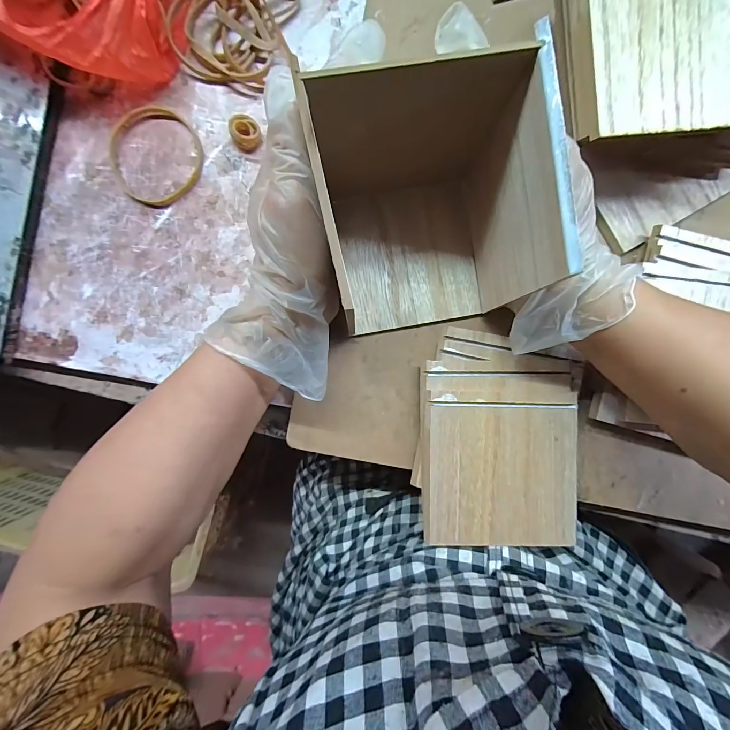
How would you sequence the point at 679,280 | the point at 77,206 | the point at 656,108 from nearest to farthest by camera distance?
the point at 656,108 → the point at 679,280 → the point at 77,206

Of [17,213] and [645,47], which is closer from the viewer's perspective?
[645,47]

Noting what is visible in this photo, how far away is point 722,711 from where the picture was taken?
0.400 feet

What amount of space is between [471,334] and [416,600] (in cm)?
17.1

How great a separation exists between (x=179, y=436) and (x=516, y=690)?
0.183 m

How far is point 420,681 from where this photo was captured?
0.439ft

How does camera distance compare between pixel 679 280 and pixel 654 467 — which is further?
pixel 654 467

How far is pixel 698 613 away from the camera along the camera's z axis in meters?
0.702

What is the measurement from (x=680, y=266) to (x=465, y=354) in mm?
156

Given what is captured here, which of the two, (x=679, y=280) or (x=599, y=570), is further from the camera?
(x=599, y=570)

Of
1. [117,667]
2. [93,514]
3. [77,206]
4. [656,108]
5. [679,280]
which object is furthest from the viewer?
[77,206]

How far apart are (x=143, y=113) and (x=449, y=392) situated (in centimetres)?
29.8

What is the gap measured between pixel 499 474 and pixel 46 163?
1.298 feet

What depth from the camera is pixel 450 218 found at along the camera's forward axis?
247mm

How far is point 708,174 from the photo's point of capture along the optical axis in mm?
250

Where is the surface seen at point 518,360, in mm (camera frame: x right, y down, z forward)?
(111, -3, 244)

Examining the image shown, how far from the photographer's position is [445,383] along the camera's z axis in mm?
241

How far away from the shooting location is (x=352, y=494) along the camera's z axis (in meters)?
0.340

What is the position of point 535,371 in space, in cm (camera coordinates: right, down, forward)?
(12.2, 0.4, 24.3)

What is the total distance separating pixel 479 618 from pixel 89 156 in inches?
15.33

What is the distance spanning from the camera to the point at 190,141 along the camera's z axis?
246 millimetres

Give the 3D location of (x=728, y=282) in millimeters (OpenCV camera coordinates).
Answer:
(246, -56, 229)

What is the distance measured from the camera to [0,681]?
14.3cm
